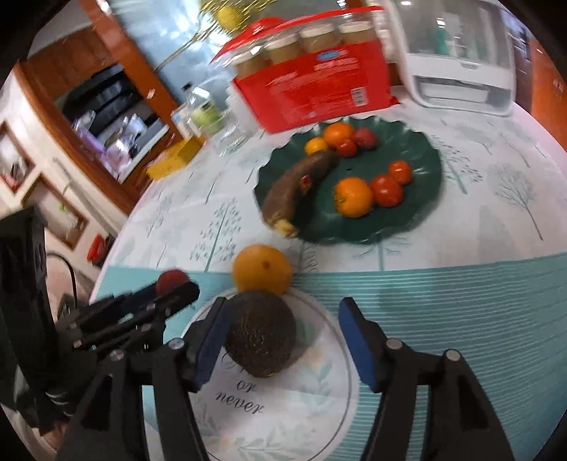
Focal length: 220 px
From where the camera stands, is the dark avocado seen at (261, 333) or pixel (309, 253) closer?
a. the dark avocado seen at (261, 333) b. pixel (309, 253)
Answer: a.
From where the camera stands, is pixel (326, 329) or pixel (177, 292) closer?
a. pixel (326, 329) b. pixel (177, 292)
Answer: b.
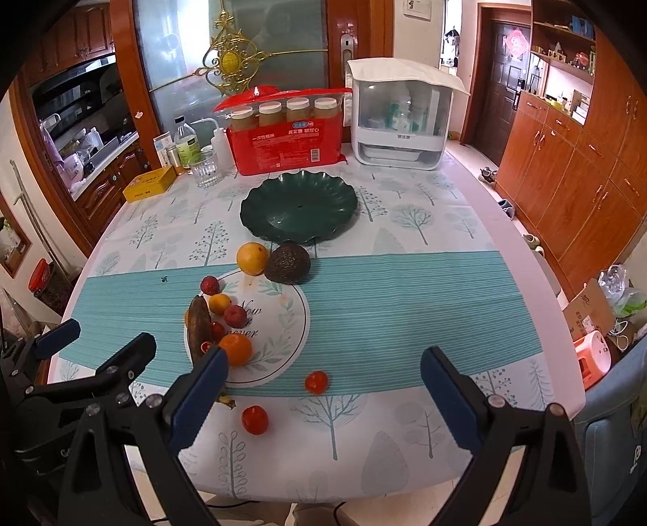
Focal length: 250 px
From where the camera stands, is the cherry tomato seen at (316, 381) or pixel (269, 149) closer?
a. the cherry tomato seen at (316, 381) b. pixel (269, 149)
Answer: a.
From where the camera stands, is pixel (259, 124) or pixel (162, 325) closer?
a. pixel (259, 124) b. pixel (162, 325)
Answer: b.
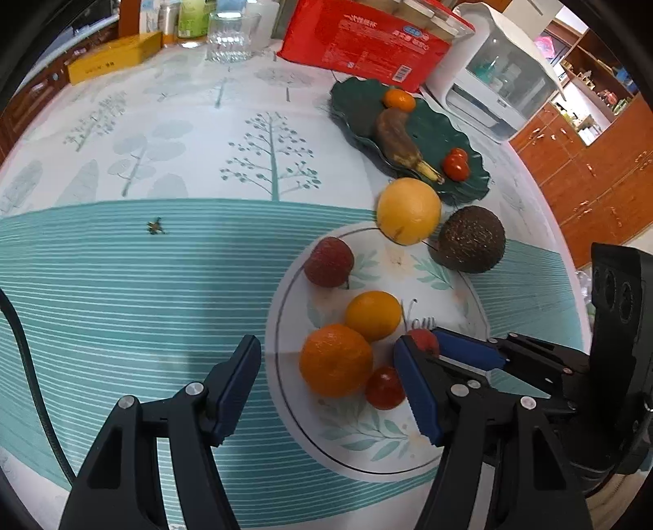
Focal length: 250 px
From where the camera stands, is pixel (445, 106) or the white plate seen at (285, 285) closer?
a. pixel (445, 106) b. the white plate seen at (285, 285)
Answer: b.
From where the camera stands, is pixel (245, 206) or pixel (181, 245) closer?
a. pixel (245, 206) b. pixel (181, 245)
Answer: b.
